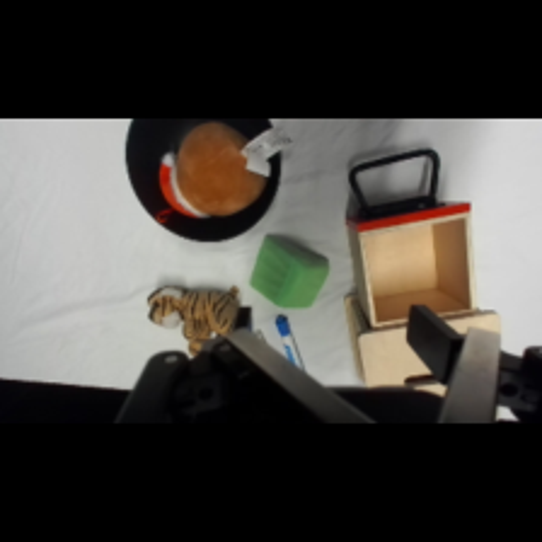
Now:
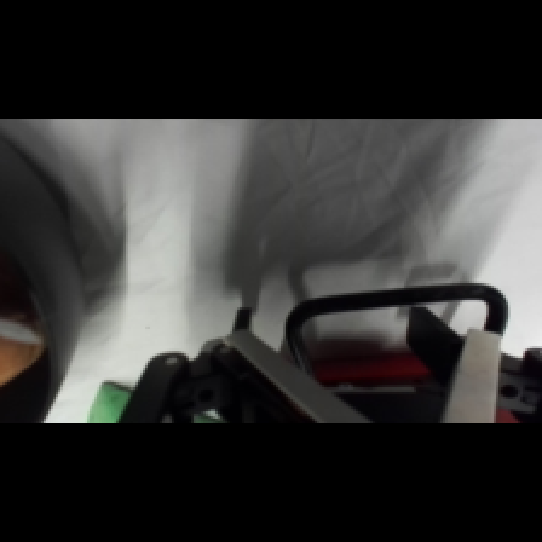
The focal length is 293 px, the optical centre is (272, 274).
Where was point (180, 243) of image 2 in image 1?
[301, 158]
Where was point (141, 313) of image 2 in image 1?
[284, 194]
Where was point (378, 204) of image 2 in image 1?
[378, 130]
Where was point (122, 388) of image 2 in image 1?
[273, 237]
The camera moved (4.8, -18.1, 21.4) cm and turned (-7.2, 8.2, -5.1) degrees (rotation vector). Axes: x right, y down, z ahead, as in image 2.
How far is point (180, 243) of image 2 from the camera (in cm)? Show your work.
Same point in image 1: (301, 158)
Lens distortion: small
Without the rotation = (301, 158) rotated by (7.2, -8.2, 5.1) degrees = (272, 115)
Shift in y = 115 - 243 = -128 px
Pixels from centre = 115 - 274 = -159 px
Depth = (focal length * move down - pixels from centre * move ahead) / shift = (293 * (-18.1) - (-159) * 21.4) / (-128) = (-5303.3 - (-3402.6)) / (-128) = -1900.7 / (-128) = 14.8 cm
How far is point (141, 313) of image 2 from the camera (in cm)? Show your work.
Same point in image 1: (284, 194)
Lens distortion: small
Without the rotation = (284, 194) rotated by (7.2, -8.2, 5.1) degrees = (251, 152)
Shift in y = 152 - 313 = -161 px
Pixels from centre = 152 - 274 = -122 px
Depth = (focal length * move down - pixels from centre * move ahead) / shift = (293 * (-18.1) - (-122) * 21.4) / (-161) = (-5303.3 - (-2610.8)) / (-161) = -2692.5 / (-161) = 16.7 cm
